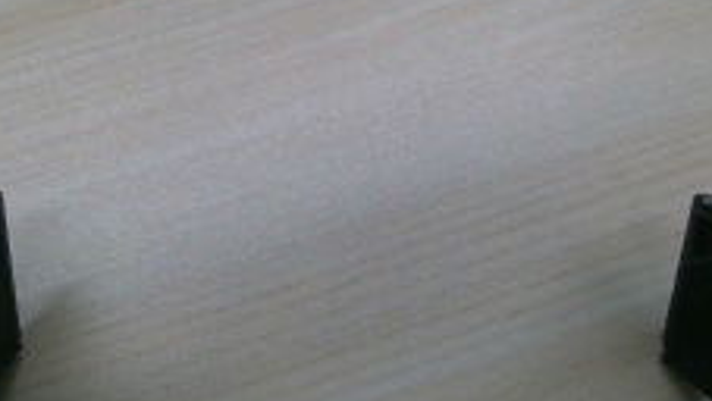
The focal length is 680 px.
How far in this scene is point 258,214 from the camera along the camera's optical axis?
113mm

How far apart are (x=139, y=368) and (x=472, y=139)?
0.067 m

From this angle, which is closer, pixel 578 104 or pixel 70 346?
pixel 70 346

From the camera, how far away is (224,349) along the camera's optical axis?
10.4 centimetres

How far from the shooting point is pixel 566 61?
12.8 cm

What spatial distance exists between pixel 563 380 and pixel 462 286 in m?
0.020

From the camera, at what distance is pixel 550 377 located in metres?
0.108

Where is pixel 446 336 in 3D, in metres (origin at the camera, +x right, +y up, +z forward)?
(0.014, -0.021, 0.108)

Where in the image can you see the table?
(274, 10)

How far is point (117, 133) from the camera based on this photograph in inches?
4.54

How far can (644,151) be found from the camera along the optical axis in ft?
0.407

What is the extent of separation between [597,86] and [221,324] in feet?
0.259

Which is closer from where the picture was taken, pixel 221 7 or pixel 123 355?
pixel 123 355

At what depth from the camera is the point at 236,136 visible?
0.117 m

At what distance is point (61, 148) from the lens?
113 millimetres

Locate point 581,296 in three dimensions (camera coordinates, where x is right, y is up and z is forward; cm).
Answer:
(3.6, -1.5, 11.3)

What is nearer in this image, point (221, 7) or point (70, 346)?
point (70, 346)

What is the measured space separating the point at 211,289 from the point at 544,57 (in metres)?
0.073
